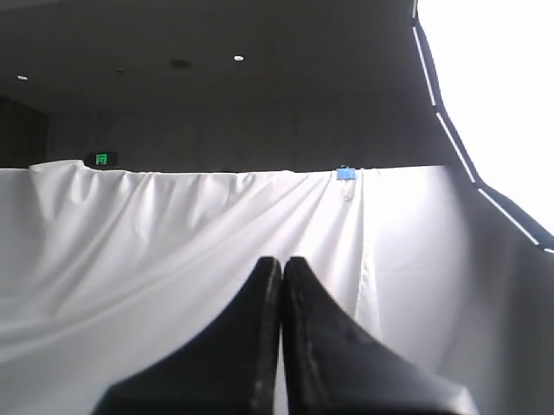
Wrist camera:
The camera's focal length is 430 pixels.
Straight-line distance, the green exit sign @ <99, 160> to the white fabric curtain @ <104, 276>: 373.3cm.
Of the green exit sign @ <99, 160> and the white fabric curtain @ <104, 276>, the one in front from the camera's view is the white fabric curtain.
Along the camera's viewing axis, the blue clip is 117.1cm out.
